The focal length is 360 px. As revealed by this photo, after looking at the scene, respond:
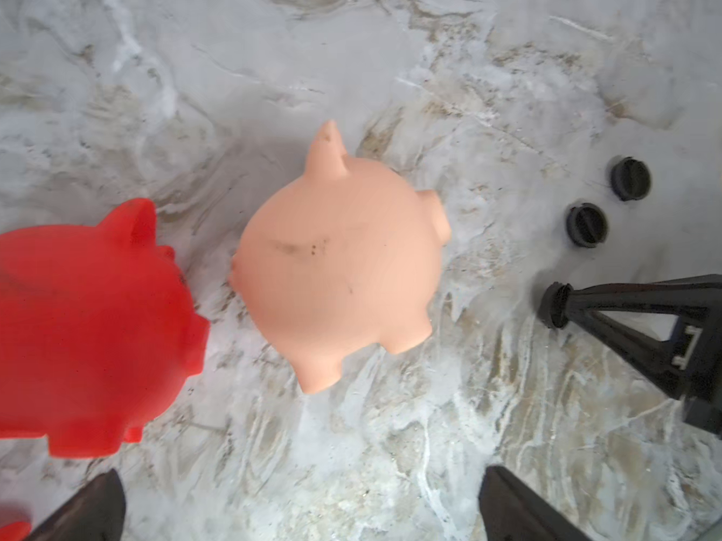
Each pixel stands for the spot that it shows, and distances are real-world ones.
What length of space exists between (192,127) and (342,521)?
0.916 feet

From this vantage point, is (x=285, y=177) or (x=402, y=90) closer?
(x=285, y=177)

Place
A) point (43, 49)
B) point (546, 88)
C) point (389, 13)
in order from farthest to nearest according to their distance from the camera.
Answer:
point (546, 88)
point (389, 13)
point (43, 49)

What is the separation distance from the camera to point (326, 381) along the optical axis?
0.197 m

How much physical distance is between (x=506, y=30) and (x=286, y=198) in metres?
0.279

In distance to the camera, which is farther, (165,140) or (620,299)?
(620,299)

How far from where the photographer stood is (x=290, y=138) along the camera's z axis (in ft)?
0.883

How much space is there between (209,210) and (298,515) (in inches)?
8.11

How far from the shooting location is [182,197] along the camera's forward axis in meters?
0.239

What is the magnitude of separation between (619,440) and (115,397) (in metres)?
0.368

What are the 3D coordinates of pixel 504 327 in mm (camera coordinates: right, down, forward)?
(109, 42, 305)

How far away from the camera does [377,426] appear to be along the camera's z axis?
0.864 ft

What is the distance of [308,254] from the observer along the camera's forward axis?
0.168 meters

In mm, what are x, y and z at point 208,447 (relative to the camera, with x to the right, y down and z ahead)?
(-101, 110, 225)

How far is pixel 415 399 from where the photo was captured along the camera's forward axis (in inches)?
10.81

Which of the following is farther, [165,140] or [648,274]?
[648,274]

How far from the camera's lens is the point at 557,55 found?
35.6 centimetres

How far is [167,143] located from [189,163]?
0.020 meters

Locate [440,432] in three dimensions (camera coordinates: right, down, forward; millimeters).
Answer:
(56, 112, 278)

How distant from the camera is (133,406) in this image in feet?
0.469

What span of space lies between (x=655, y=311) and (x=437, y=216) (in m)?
0.159

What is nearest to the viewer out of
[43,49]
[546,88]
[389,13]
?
[43,49]

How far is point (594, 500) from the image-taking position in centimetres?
31.1
